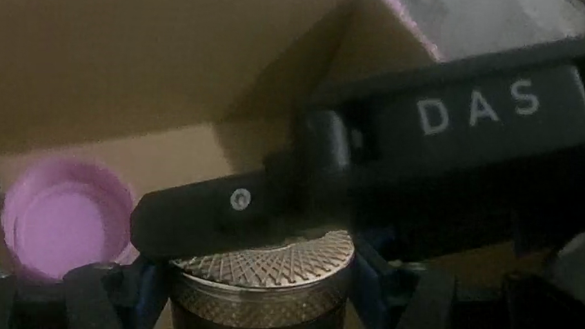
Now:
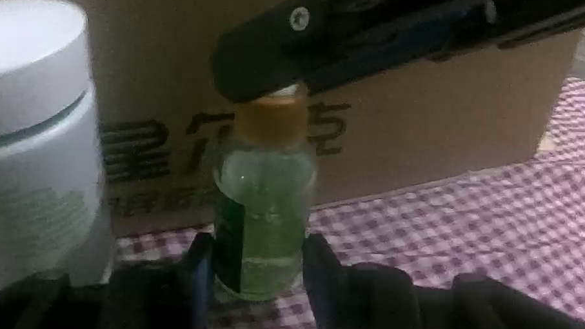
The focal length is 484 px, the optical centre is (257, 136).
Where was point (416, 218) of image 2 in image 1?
out of view
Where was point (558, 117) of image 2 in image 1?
hidden
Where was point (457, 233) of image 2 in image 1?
out of view
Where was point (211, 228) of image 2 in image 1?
out of view
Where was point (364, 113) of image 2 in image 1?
out of view
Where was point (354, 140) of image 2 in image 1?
out of view
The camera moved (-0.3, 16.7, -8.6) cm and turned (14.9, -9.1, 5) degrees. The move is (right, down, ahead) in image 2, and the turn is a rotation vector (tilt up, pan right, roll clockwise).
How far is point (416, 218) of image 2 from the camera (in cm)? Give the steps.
Match in image 1: out of view, so can't triangulate
Depth ~ 21.2 cm
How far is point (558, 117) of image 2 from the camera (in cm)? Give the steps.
Match in image 1: hidden, so can't triangulate
Depth ~ 30.3 cm
